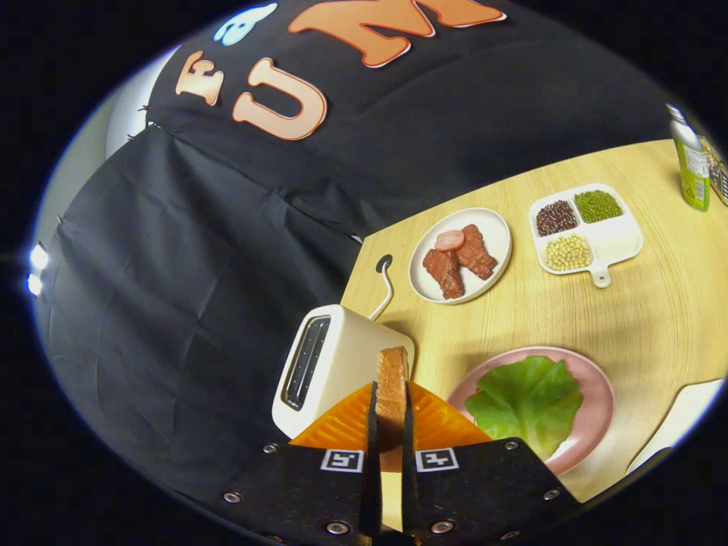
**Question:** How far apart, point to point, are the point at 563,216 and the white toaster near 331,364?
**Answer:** about 38.8 centimeters

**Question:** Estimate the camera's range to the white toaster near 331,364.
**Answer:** about 26.1 centimeters

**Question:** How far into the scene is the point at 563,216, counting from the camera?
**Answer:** about 26.7 centimeters

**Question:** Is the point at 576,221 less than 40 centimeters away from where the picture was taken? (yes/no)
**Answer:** yes

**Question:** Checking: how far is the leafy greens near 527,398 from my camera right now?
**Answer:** about 18.1 centimeters

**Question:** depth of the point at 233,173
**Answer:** about 84.2 centimeters

